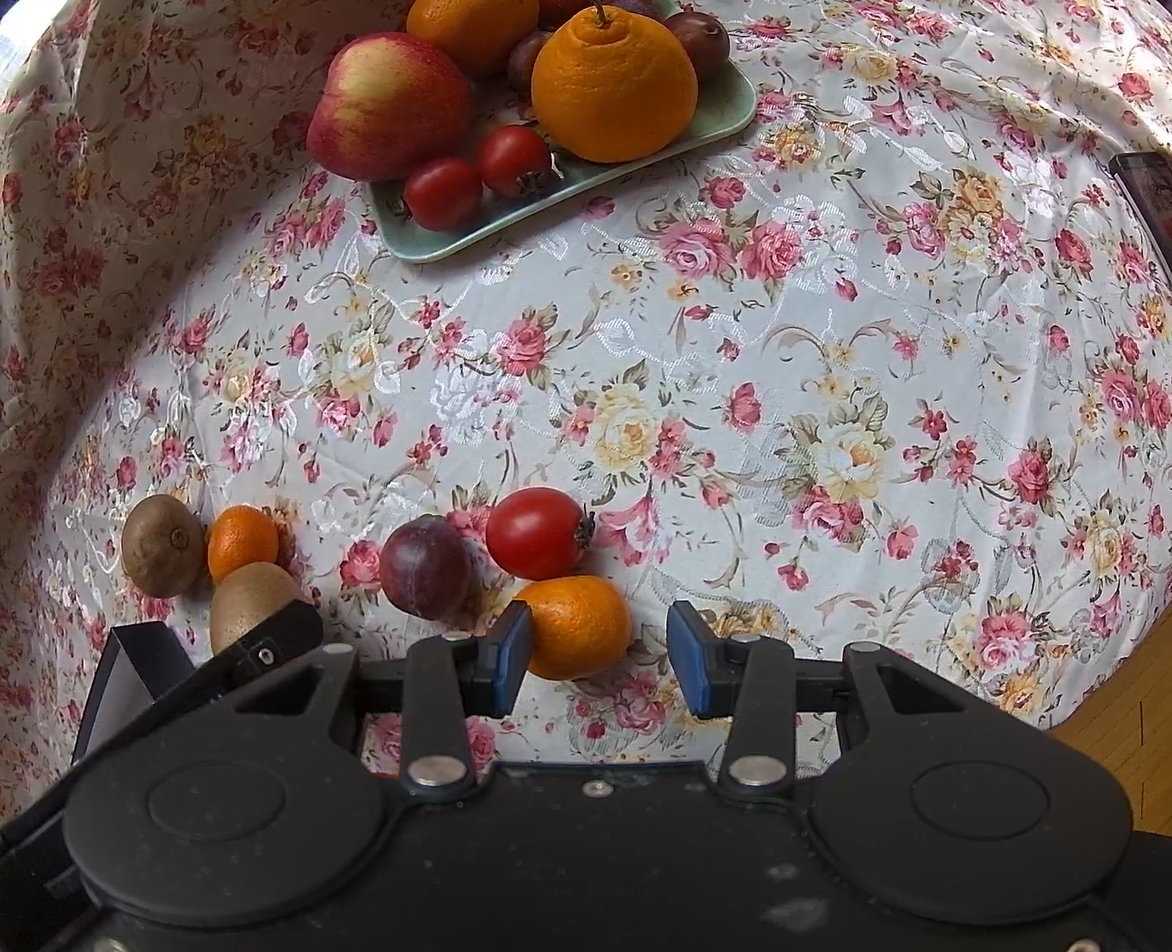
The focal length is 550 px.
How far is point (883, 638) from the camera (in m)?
0.180
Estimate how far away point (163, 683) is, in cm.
19.5
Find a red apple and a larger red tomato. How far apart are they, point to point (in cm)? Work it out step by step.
Red apple: pixel (396, 100), depth ≈ 16.3 cm
Larger red tomato: pixel (539, 533), depth ≈ 17.5 cm
Gap across the image ≈ 17.5 cm
Depth gap = 17.5 − 16.3 = 1.2 cm
Straight-line distance = √(gap across the image² + depth gap²) = √(17.5² + 1.2²) = 17.5 cm
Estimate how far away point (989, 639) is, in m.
0.172
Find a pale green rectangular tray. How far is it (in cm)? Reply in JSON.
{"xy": [726, 107], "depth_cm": 19.8}
